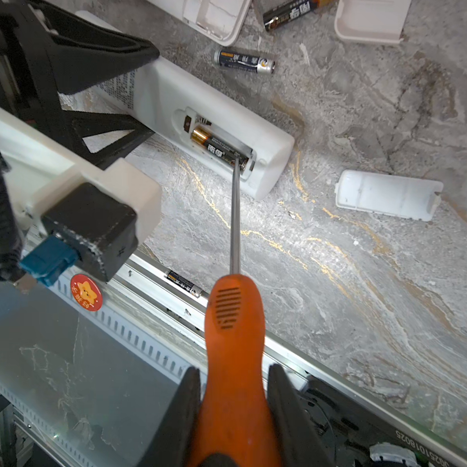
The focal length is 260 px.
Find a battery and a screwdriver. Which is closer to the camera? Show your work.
Battery: at (232, 59), depth ≈ 17.9 cm
Screwdriver: at (235, 431), depth ≈ 6.5 cm
Comparison: 6.5 < 17.9
Answer: screwdriver
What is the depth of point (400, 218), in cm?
17.8
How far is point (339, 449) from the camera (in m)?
0.246
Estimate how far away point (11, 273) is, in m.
0.107
